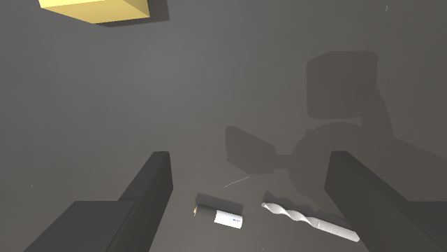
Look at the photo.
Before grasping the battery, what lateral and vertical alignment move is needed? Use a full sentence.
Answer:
Relative to where the gripper currently aims, the battery lies 1.7 centimetres left and 9.0 centimetres down.
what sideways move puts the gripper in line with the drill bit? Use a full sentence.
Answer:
For the fingers to line up with the drill bit, the hand should shift 7.2 centimetres right.
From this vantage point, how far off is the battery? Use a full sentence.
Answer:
The z-distance from the camera to the battery is 18.1 centimetres.
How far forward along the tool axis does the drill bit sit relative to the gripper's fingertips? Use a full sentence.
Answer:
Ignoring sideways offset, the drill bit is ahead of the fingertips along the approach axis by 6.8 centimetres.
